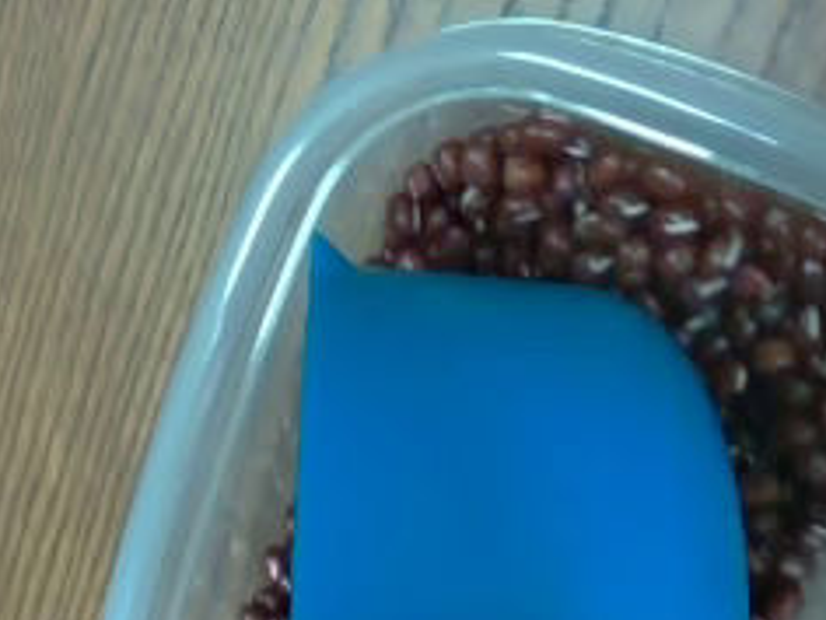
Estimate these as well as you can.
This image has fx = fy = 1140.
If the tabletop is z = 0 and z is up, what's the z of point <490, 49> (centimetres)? It's 7.1 centimeters up.
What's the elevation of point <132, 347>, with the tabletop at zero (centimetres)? Its height is 0.0 centimeters.
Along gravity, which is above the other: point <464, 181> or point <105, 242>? Point <464, 181> is higher.
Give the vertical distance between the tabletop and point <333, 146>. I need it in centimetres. It's 6.9 centimeters up.
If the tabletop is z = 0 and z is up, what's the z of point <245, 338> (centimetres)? Its height is 6.8 centimeters.
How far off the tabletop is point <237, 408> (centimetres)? Its height is 6.7 centimeters.
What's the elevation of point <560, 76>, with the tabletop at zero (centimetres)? It's 6.8 centimeters up.
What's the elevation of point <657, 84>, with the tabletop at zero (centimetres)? Its height is 6.9 centimeters.
